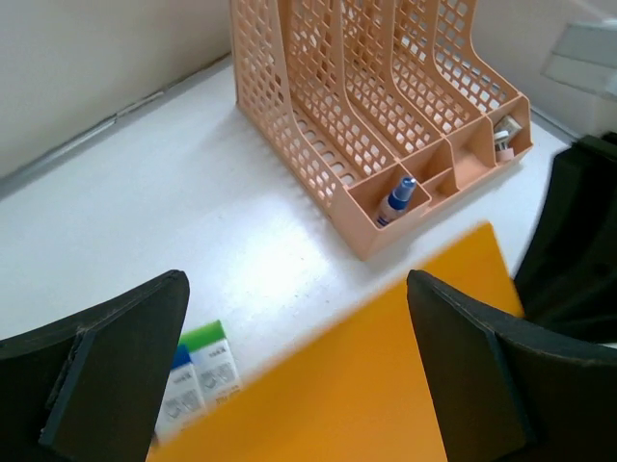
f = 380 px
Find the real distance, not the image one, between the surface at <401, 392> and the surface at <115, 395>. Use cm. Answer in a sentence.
The surface at <401, 392> and the surface at <115, 395> sit about 14.7 centimetres from each other.
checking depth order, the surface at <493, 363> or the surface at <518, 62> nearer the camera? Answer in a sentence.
Comparing the surface at <493, 363> with the surface at <518, 62>, the nearer to the camera is the surface at <493, 363>.
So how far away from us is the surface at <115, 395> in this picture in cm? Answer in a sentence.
The picture puts the surface at <115, 395> at a depth of 9.3 centimetres.
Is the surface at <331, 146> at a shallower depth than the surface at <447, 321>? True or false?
False
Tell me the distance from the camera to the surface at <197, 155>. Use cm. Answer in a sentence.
The depth of the surface at <197, 155> is 54.0 centimetres.
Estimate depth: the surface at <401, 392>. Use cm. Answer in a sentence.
In this image, the depth of the surface at <401, 392> is roughly 19.6 centimetres.
